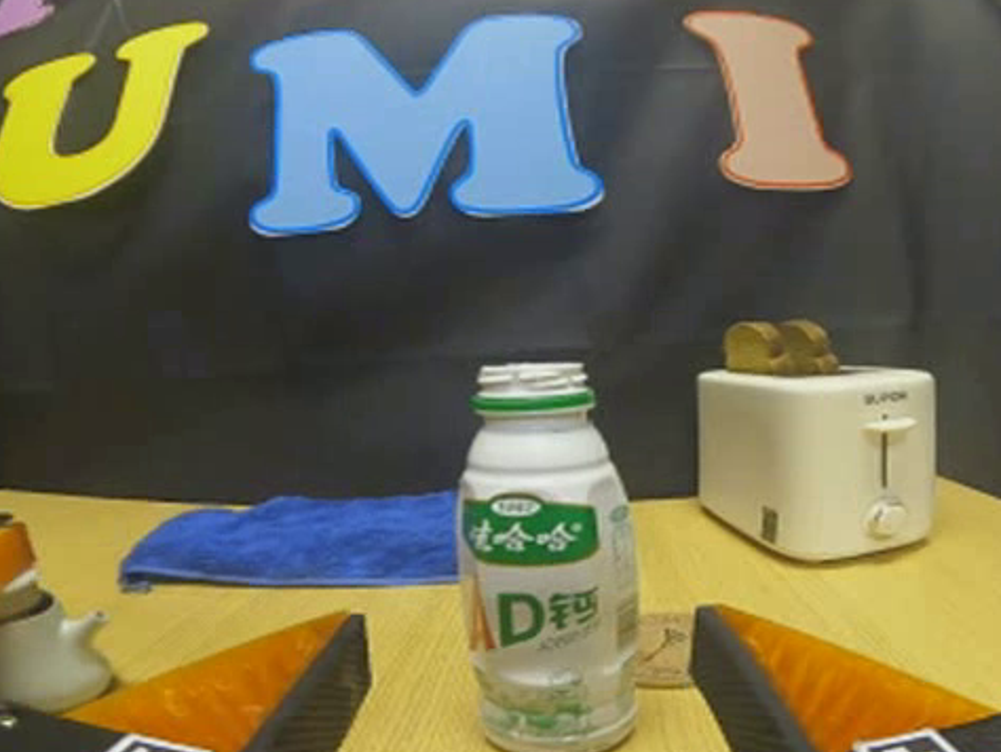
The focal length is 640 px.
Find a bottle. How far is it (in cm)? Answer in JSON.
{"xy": [545, 527], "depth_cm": 19.5}
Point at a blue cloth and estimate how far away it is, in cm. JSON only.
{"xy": [292, 543], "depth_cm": 46.4}
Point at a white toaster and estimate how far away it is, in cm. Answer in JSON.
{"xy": [818, 442], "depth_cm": 39.0}
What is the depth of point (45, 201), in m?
0.61
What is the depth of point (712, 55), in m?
0.56
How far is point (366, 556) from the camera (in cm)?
44.8
